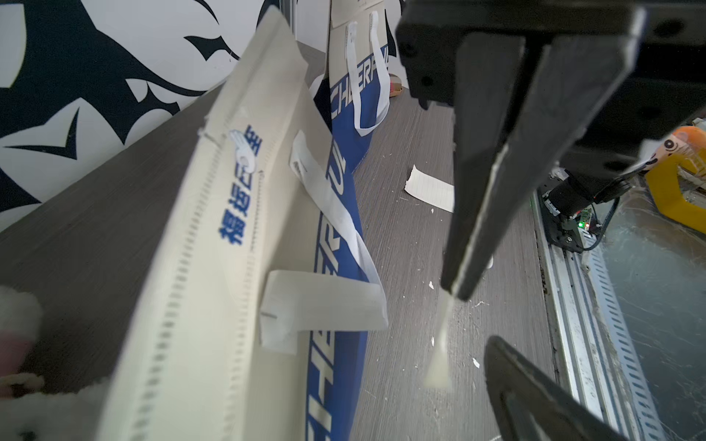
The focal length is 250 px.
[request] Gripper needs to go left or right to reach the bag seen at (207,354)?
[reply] Left.
